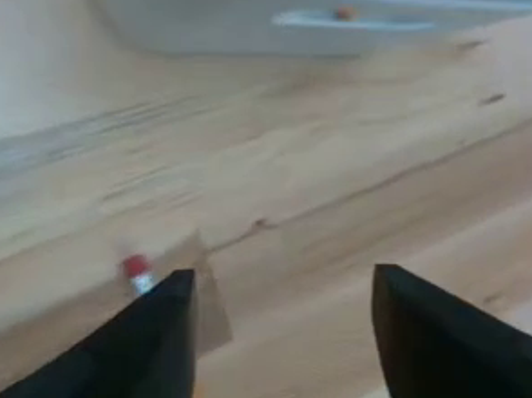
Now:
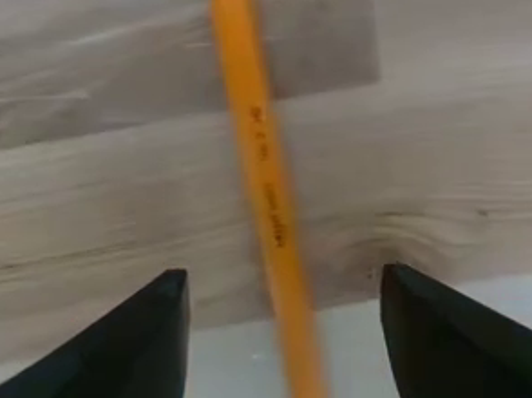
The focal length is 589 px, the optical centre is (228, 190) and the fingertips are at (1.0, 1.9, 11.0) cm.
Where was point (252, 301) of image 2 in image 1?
out of view
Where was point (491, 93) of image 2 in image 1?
[286, 331]
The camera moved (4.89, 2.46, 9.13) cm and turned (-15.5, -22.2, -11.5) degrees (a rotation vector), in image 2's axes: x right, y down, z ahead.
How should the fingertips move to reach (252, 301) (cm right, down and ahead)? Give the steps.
In image 1: out of view, so can't triangulate
Depth ≈ 12.0 cm
Right of the camera = (x - centre x) * depth / focal length = (252 - 228) * 12.0 / 589 = 0.5 cm
Down from the camera = (y - centre y) * depth / focal length = (301 - 190) * 12.0 / 589 = 2.3 cm
Offset = (right, down, depth) - fingertips = (0.5, 2.3, 12.0) - (1.0, 1.9, 11.0) = (-0.5, 0.4, 1.0) cm
If I closed now, would that point be between the fingertips? maybe
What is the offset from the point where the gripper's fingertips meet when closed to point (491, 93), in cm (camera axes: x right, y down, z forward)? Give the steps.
In image 1: (286, 331)
Lens distortion: small
Corrected for the turn = (286, 331) rotated by (15.5, 22.2, 11.5) degrees = (515, 209)
Disparity in y = 209 - 93 = 116 px
Pixels from centre = 209 - 190 = 19 px
Depth = (focal length * move down - pixels from centre * move ahead) / disparity = (589 * 2.46 - 19 * 9.13) / 116 = (1448.94 - 173.47) / 116 = 1275.47 / 116 = 11.0 cm
Right of the camera = (x - centre x) * depth / focal length = (491 - 228) * 11.0 / 589 = 4.9 cm
Down from the camera = (y - centre y) * depth / focal length = (93 - 190) * 11.0 / 589 = -1.8 cm
Offset = (right, down, depth) - fingertips = (4.9, -1.8, 11.0) - (1.0, 1.9, 11.0) = (3.9, -3.7, 0.0) cm
If I closed now, would that point be between the fingertips? no
